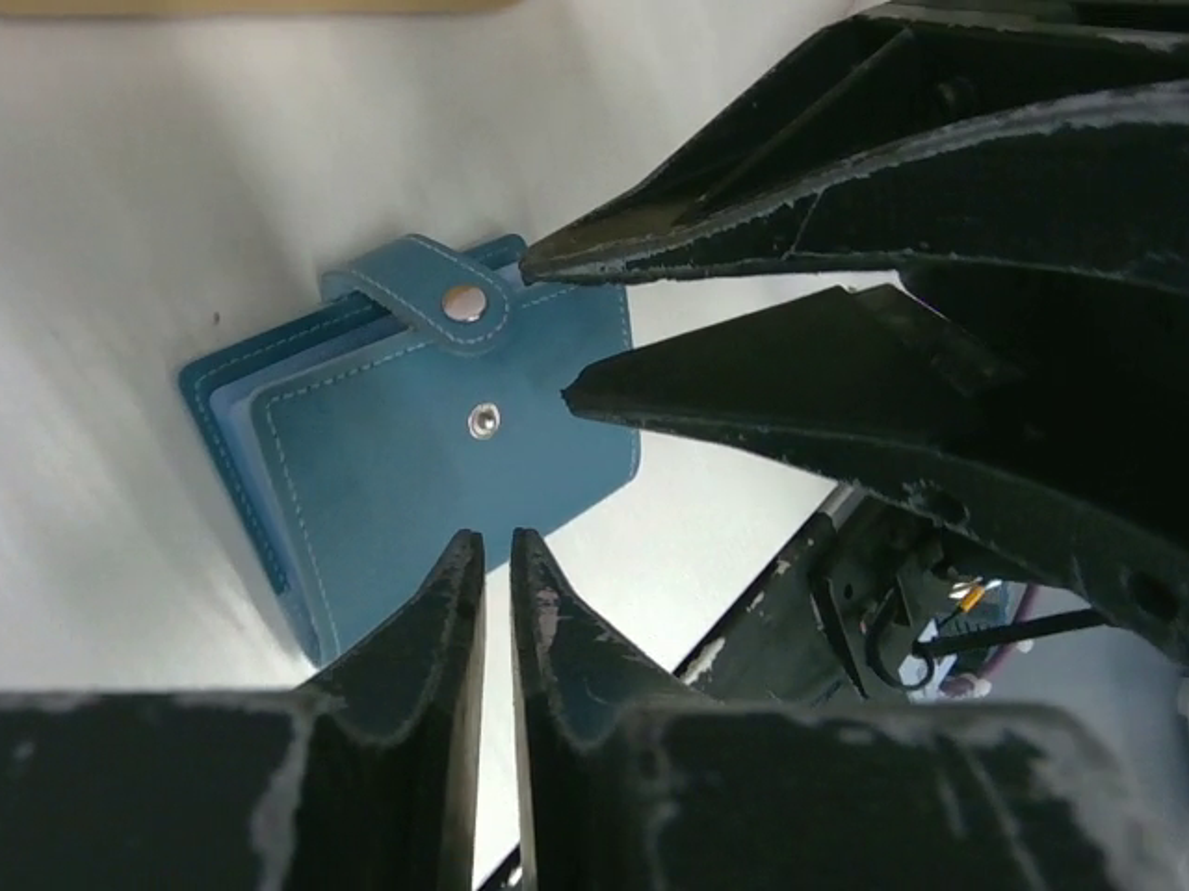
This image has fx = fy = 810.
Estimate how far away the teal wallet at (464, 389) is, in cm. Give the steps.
Actual size ~ 10.8 cm
Opposite edges: (241, 518), (626, 297)
Apparent size = sqrt((626 - 241)**2 + (518 - 297)**2) = 444 px
Depth = focal length * actual size / apparent size = 810 * 10.8 / 444 = 19.7 cm
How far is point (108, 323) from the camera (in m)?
0.168
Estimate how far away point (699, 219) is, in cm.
13.8
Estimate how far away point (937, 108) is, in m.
0.131
